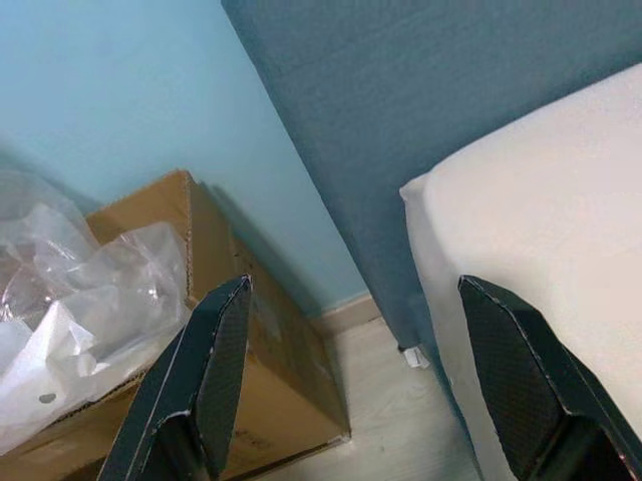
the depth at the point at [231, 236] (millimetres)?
approximately 536 millimetres
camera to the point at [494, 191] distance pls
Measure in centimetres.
approximately 28.9 centimetres
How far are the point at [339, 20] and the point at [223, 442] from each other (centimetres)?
approximately 30.5 centimetres
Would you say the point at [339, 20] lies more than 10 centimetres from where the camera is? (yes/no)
yes
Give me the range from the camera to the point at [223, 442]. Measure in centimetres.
approximately 8.0 centimetres
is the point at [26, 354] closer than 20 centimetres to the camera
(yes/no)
no
